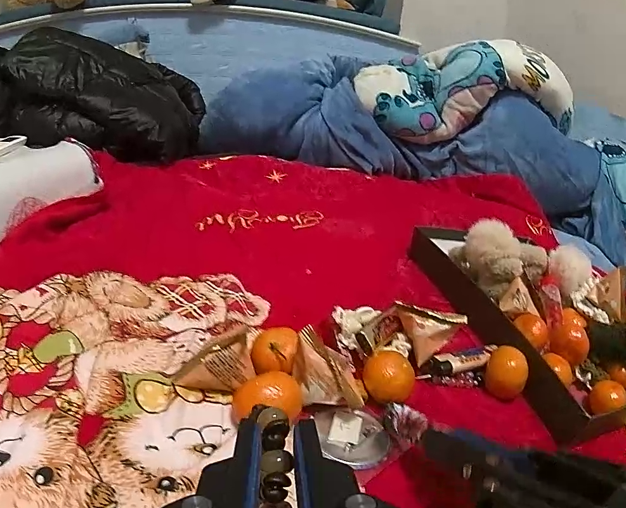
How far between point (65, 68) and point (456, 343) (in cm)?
81.4

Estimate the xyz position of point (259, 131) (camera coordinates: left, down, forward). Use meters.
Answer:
(0.106, -0.264, 0.794)

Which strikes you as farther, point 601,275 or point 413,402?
point 601,275

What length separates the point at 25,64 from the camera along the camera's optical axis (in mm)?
552

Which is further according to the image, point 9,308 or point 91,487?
point 9,308

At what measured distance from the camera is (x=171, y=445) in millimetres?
186

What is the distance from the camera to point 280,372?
224 mm

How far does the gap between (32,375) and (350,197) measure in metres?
0.537

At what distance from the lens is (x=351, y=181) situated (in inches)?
27.40

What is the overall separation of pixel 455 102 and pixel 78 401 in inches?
34.20

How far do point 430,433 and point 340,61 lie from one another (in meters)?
0.958

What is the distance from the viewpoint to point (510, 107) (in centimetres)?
75.5

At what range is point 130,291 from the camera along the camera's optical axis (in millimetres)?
313

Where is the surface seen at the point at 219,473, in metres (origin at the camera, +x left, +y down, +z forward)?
(0.023, 0.055, 0.084)

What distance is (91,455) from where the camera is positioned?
0.538 feet

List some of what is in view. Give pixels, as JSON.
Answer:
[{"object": "bead bracelet", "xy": [274, 489]}]

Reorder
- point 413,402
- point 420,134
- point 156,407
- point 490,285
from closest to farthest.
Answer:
point 156,407
point 413,402
point 490,285
point 420,134

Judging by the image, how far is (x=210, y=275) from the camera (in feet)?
1.182
